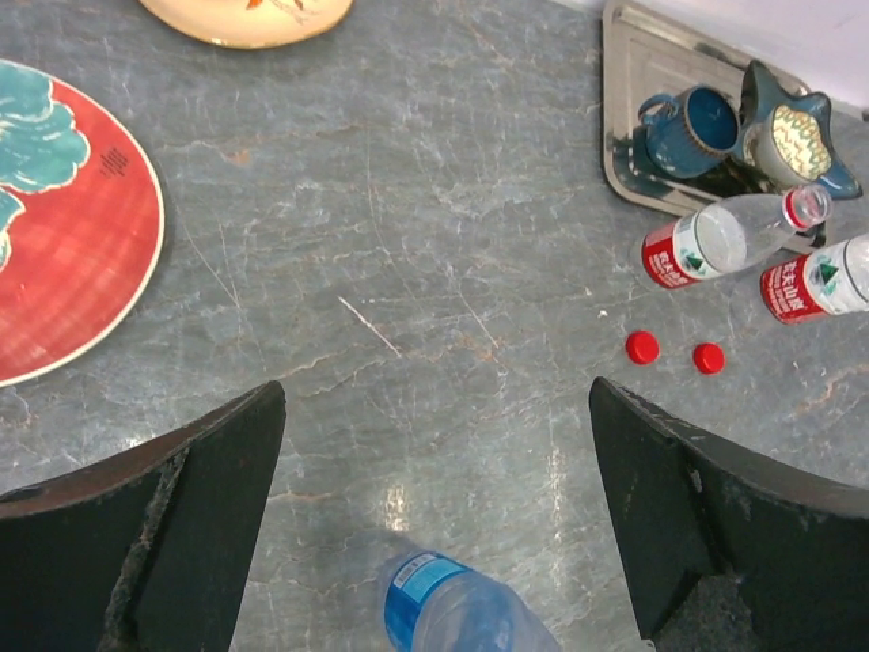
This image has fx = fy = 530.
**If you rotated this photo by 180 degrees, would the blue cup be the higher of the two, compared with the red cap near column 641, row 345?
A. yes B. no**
B

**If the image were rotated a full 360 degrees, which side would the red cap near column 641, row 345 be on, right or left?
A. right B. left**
A

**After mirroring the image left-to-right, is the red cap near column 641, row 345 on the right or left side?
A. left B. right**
A

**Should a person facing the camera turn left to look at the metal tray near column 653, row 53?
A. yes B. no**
A

